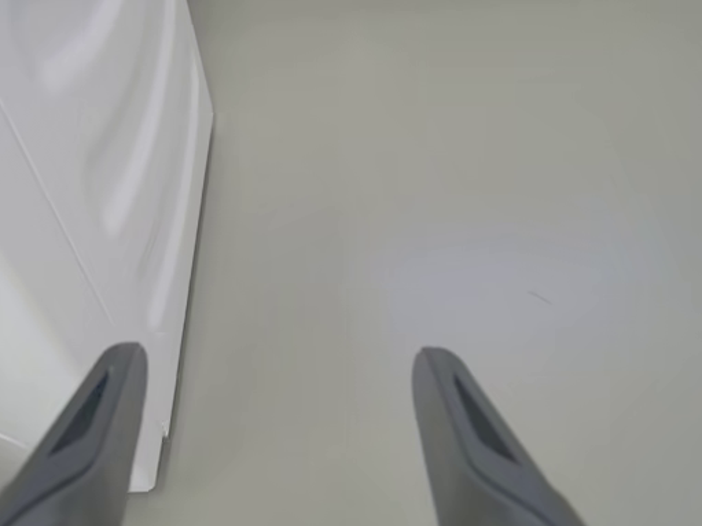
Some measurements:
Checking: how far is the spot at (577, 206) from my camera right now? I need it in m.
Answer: ~0.497m
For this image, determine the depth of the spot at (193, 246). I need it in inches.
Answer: ~18.9in
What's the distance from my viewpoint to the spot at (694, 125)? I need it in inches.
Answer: ~21.3in
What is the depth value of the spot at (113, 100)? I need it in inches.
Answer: ~13.2in
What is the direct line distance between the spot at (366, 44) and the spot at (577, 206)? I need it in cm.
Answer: ~26.6cm
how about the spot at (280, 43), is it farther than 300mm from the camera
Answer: yep
